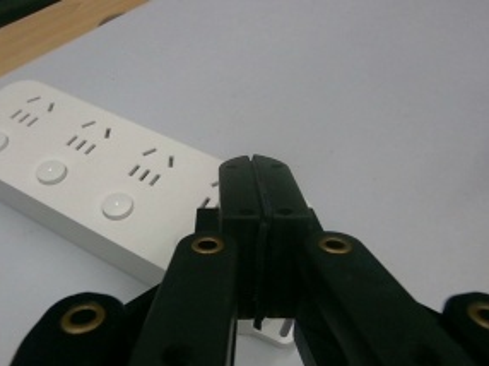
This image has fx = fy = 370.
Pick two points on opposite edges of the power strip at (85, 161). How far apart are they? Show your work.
Physical size ≈ 7.3 cm
Edges: (50, 228), (111, 114)
Apparent size = √((111 − 50)² + (228 − 114)²) = 129 px
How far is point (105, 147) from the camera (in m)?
0.201
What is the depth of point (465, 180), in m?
0.229
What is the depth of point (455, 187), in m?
0.226
